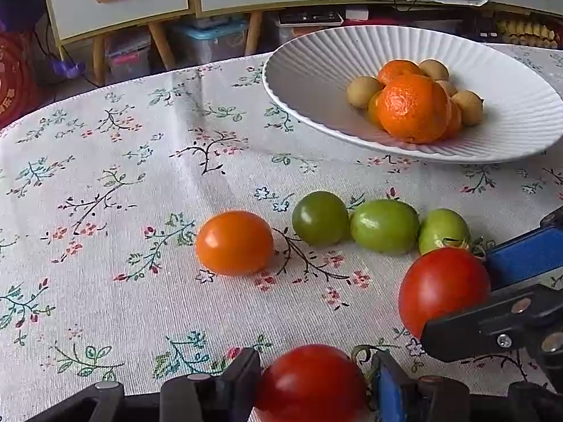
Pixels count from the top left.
If a plate must go to the right of both the orange tomato at (234, 244) and the tan round fruit at (363, 87) in the image, which one must it go beside, the orange tomato at (234, 244) or the tan round fruit at (363, 87)?
Options: the orange tomato | the tan round fruit

the tan round fruit

If the orange tomato at (234, 244) were packed so it is in the same image column as the tan round fruit at (363, 87), would that mean pushing it left?
Options: yes | no

no

A time-of-flight sensor at the camera times light round trips. Which gives the shorter round trip: the tan round fruit at (363, 87) or the orange tomato at (234, 244)?
Options: the tan round fruit | the orange tomato

the orange tomato

In a coordinate system for this image where y increases upward, would the orange tomato at (234, 244) get a higher y value than the tan round fruit at (363, 87)?
Options: no | yes

no

